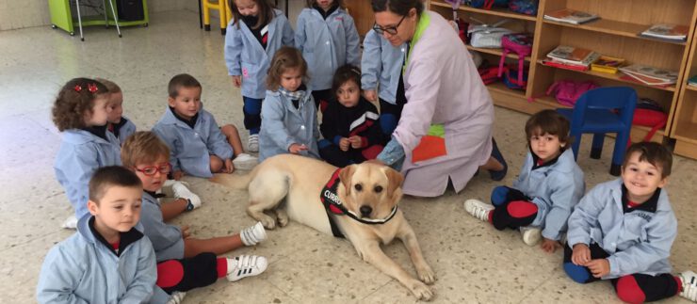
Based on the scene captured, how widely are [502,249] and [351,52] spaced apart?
68.7 inches

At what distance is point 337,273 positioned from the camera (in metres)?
2.46

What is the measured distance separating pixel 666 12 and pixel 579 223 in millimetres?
2158

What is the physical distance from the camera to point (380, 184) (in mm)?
2449

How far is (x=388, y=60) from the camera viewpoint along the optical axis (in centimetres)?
338

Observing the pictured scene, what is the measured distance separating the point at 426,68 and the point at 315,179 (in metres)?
0.70

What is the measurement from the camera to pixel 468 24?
482 cm

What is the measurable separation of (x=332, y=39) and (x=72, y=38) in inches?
162

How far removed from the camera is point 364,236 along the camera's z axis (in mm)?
2516

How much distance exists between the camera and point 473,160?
3.16 m

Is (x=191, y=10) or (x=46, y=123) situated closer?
(x=46, y=123)

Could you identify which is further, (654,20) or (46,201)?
(654,20)

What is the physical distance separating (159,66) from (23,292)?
11.4ft

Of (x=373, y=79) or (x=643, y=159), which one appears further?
(x=373, y=79)

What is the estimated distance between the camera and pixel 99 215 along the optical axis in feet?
6.14

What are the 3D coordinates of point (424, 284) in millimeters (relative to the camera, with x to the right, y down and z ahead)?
(288, 505, 2336)

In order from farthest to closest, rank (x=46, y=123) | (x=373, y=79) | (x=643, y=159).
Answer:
(x=46, y=123), (x=373, y=79), (x=643, y=159)

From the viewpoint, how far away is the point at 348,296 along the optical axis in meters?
2.32

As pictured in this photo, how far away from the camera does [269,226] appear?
2.78 meters

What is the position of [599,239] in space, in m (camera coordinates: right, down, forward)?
(1.00, 0.35, 2.44)

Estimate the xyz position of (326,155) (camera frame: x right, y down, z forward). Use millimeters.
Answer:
(-124, 21, 3439)

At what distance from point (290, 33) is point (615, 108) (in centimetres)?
198

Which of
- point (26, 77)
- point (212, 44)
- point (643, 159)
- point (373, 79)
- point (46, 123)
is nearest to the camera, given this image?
point (643, 159)
